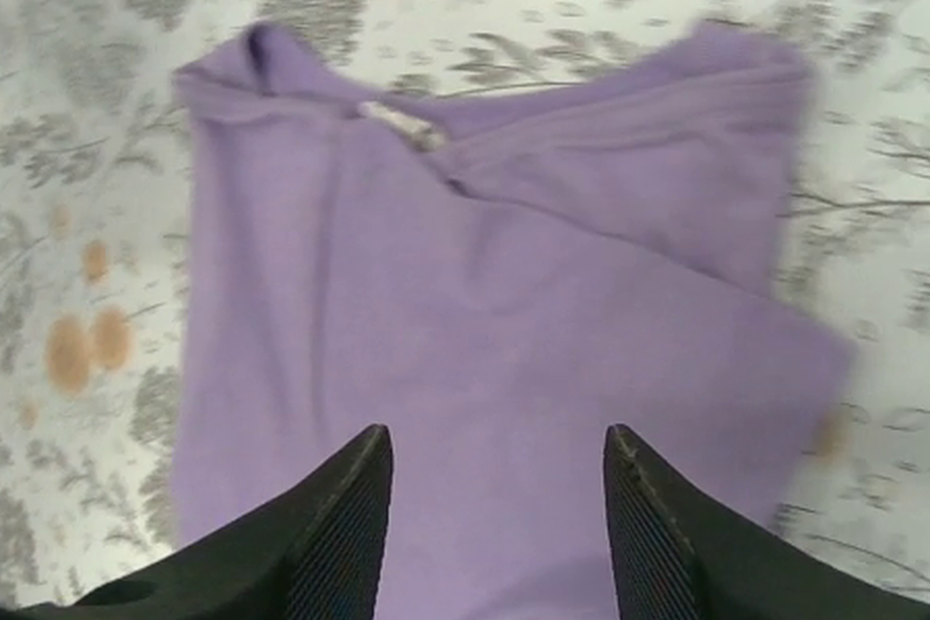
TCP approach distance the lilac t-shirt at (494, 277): 10 centimetres.
